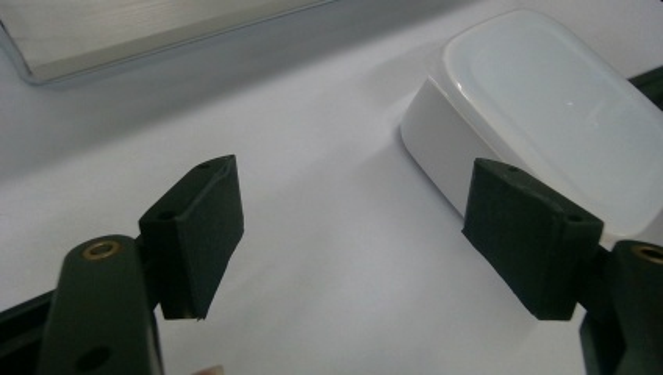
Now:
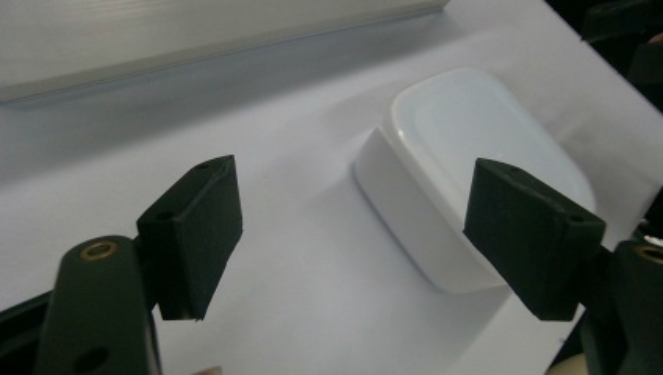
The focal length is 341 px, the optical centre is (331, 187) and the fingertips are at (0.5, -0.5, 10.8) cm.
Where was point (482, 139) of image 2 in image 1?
[550, 89]
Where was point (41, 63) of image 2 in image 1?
[71, 39]
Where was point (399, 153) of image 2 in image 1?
[457, 107]
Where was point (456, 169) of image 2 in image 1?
[527, 123]
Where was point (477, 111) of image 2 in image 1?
[541, 58]
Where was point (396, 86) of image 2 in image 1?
[439, 42]
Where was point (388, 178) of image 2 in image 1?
[442, 138]
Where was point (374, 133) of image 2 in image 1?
[422, 90]
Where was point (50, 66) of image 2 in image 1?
[80, 42]
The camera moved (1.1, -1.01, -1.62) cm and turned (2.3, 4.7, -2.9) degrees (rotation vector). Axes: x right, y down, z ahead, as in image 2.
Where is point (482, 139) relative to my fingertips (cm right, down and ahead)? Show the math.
Same point in image 1: (550, 89)
Lens distortion: small
Corrected for the turn = (550, 89) rotated by (-2.3, -4.7, 2.9) degrees = (515, 118)
Disparity in x = 515 − 482 = 33 px
Pixels from centre = 515 − 331 = 184 px
Depth = (focal length × move right − pixels from centre × move ahead) ÷ disparity = (341 × 1.1 − 184 × (-1.62)) ÷ 33 = (375.1 − (-298.08)) ÷ 33 = 673.18 ÷ 33 = 20.4 cm
Right of the camera = (x − centre x) × depth ÷ focal length = (482 − 331) × 20.4 ÷ 341 = 9.0 cm
Down from the camera = (y − centre y) × depth ÷ focal length = (139 − 187) × 20.4 ÷ 341 = -2.9 cm
From the fingertips = (right, down, depth) − fingertips = (9.0, -2.9, 20.4) − (0.5, -0.5, 10.8) = (8.5, -2.4, 9.6) cm
Between the fingers? no
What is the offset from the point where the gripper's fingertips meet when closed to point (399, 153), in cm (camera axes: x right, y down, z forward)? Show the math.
Same point in image 1: (457, 107)
Lens distortion: small
Corrected for the turn = (457, 107) rotated by (-2.3, -4.7, 2.9) degrees = (429, 129)
Disparity in x = 429 − 399 = 30 px
Pixels from centre = 429 − 331 = 98 px
Depth = (focal length × move right − pixels from centre × move ahead) ÷ disparity = (341 × 1.1 − 98 × (-1.62)) ÷ 30 = (375.1 − (-158.76)) ÷ 30 = 533.86 ÷ 30 = 17.8 cm
Right of the camera = (x − centre x) × depth ÷ focal length = (399 − 331) × 17.8 ÷ 341 = 3.5 cm
Down from the camera = (y − centre y) × depth ÷ focal length = (153 − 187) × 17.8 ÷ 341 = -1.8 cm
From the fingertips = (right, down, depth) − fingertips = (3.5, -1.8, 17.8) − (0.5, -0.5, 10.8) = (3.0, -1.3, 7.0) cm
Between the fingers? no
